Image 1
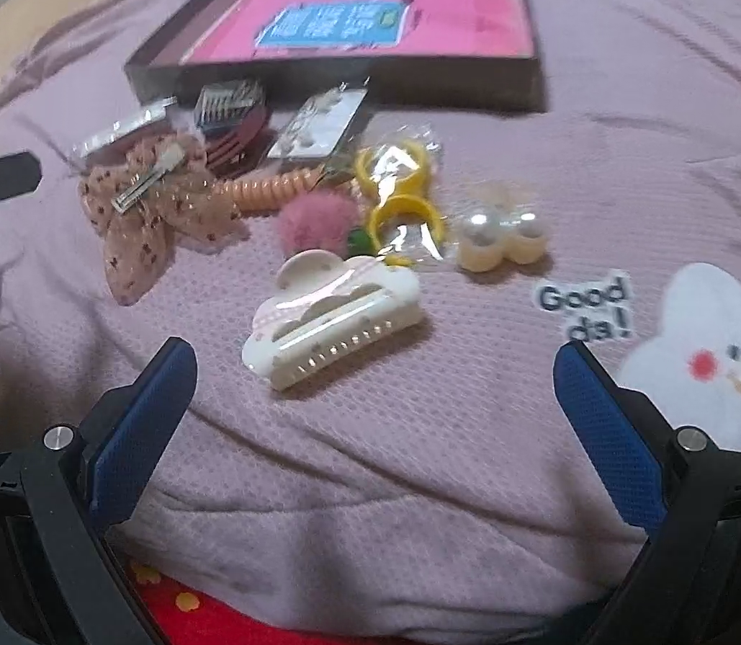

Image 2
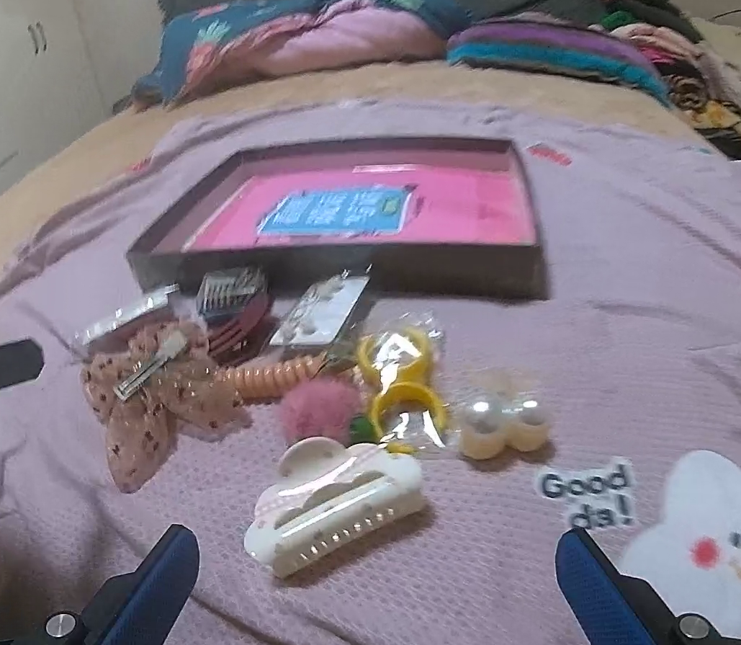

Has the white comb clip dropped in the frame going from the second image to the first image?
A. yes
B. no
B.
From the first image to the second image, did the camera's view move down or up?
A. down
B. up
B.
